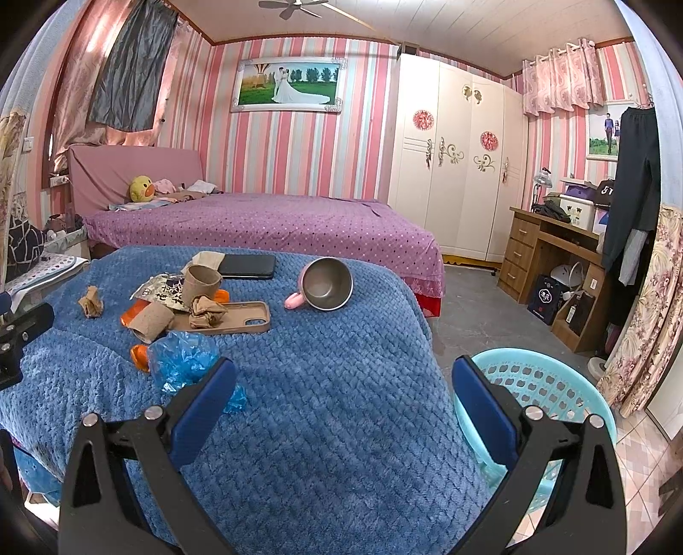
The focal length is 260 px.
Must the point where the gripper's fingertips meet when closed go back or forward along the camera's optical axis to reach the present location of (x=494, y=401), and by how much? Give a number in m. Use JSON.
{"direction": "back", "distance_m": 0.059}

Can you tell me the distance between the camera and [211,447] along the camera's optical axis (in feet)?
0.534

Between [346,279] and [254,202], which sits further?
[254,202]

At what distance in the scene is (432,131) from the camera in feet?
6.997

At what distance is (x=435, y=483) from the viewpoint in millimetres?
151

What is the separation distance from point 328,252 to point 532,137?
9.167 ft

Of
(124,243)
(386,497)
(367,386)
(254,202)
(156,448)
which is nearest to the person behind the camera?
(156,448)

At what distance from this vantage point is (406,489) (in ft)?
0.488

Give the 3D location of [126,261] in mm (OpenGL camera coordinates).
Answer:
(-504, 45, -460)

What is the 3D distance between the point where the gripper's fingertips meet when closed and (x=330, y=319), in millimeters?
239

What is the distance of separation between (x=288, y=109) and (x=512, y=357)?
10.357 feet

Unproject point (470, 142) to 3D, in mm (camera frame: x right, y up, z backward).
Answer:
(1281, 1386, -2158)

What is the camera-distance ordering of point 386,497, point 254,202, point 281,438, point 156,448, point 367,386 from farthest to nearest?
point 254,202, point 367,386, point 281,438, point 386,497, point 156,448

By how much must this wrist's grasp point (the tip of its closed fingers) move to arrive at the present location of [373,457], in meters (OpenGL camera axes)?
(0.024, -0.107, -0.049)

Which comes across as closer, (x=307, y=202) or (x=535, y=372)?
(x=535, y=372)

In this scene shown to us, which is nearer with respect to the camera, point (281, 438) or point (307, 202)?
point (281, 438)

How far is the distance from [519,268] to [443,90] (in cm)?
184.9

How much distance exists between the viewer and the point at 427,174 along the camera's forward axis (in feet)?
7.496

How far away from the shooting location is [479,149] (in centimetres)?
217.6

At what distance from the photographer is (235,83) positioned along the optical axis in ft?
7.671

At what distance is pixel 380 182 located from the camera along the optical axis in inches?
113.44

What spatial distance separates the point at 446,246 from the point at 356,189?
1.209 metres

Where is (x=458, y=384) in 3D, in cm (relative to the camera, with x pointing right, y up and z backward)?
(4.9, -4.4, -9.8)

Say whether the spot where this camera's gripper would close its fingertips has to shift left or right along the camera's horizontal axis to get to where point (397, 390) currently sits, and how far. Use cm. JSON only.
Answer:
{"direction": "right", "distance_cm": 5.4}

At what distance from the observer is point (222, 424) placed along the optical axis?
0.187 m

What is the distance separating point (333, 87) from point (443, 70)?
125.6cm

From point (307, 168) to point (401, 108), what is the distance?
1.266 m
